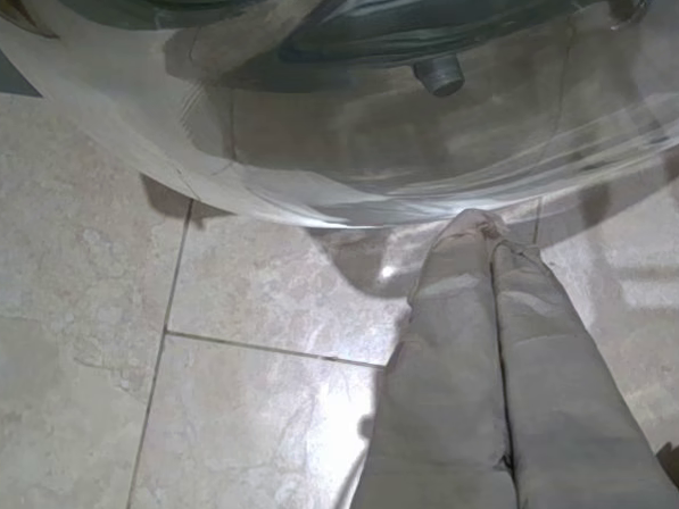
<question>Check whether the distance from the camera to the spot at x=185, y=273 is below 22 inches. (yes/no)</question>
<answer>No</answer>
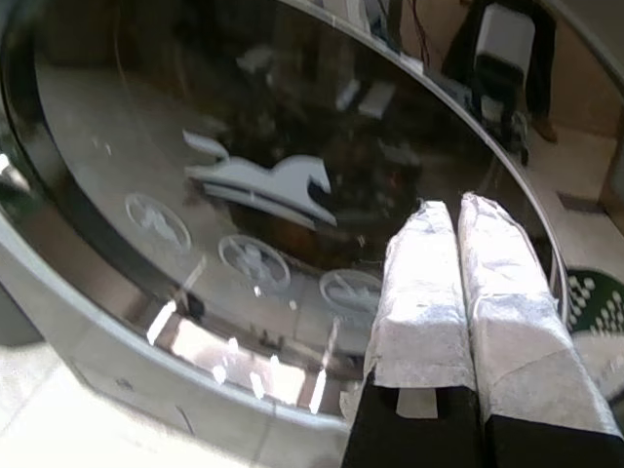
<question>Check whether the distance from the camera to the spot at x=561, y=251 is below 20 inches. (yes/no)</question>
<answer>Yes</answer>
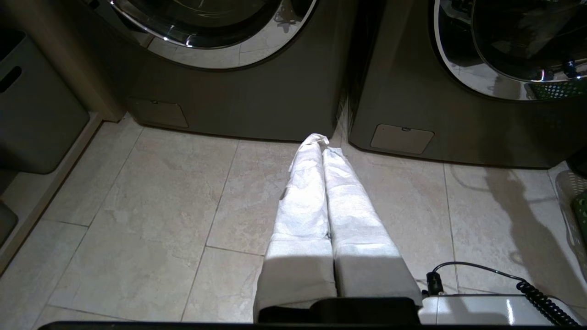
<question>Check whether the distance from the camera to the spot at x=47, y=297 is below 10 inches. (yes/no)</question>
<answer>No</answer>
